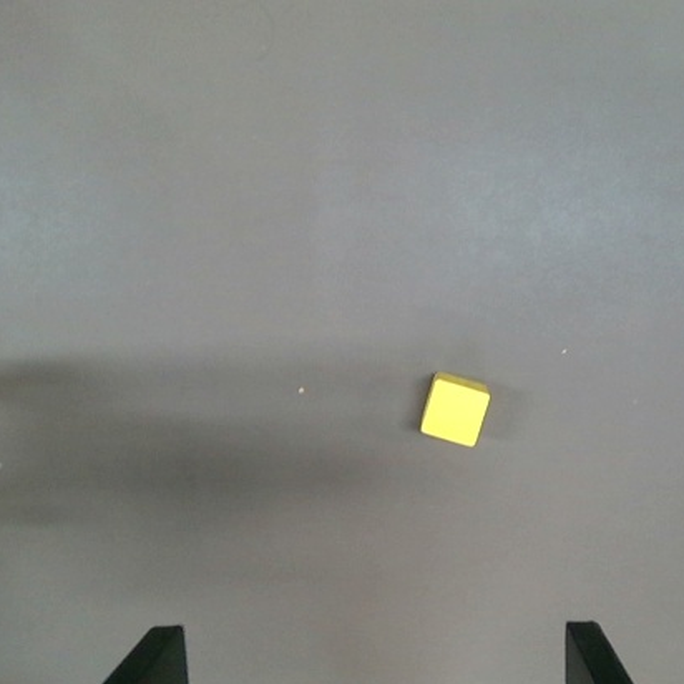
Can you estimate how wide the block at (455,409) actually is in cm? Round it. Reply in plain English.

Maybe 5 cm.

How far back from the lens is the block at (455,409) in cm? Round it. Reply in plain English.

About 55 cm.

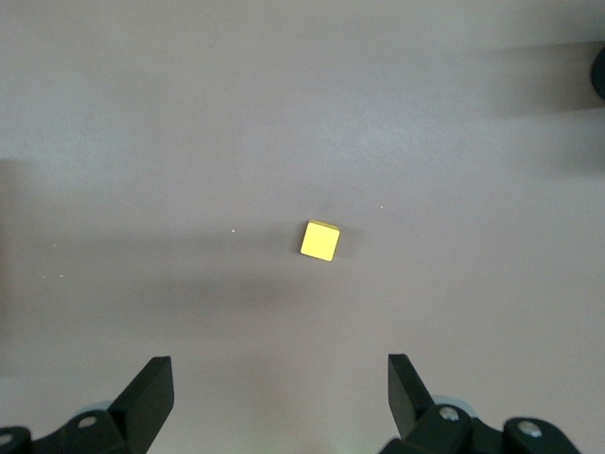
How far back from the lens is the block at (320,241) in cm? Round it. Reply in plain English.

About 55 cm.

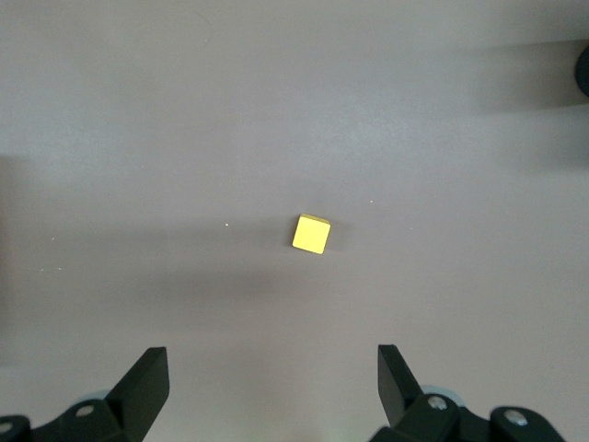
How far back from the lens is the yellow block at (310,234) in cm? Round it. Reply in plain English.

About 56 cm.

